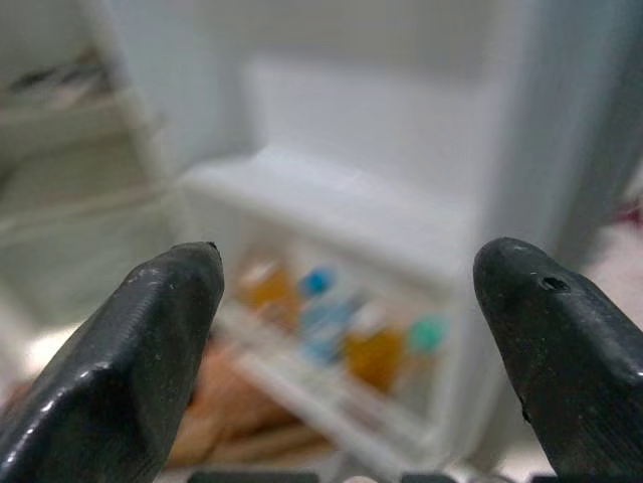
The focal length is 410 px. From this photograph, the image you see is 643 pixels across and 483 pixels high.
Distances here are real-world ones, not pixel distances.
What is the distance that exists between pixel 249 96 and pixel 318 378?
32.1 centimetres

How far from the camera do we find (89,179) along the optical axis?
2.739ft

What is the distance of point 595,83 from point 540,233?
96 mm

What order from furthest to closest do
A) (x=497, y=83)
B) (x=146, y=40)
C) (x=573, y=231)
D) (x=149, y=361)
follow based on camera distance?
1. (x=146, y=40)
2. (x=573, y=231)
3. (x=497, y=83)
4. (x=149, y=361)

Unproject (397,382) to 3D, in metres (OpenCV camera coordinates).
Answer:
(0.077, 0.149, 0.430)

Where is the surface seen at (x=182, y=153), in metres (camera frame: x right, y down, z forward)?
(-0.155, -0.095, 0.449)

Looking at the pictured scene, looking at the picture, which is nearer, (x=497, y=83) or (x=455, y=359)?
(x=497, y=83)

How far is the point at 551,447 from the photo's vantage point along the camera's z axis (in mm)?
73

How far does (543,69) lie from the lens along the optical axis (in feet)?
0.686

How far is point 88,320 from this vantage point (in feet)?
0.222

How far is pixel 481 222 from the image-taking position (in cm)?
25.2

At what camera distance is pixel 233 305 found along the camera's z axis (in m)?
0.544

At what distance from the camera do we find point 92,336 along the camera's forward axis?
0.062 m

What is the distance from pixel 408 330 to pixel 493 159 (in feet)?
0.683

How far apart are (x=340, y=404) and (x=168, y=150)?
0.337 metres

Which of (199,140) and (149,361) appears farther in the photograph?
(199,140)

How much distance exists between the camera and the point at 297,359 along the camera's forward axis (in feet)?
1.613

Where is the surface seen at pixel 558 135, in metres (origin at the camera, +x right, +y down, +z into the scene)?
(0.135, -0.060, 0.234)

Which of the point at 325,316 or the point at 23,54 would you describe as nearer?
the point at 325,316

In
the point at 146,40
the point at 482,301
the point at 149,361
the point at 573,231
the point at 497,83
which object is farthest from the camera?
the point at 146,40

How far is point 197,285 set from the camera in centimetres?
8.3

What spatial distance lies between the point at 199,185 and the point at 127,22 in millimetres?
165

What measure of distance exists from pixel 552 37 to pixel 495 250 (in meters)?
0.159
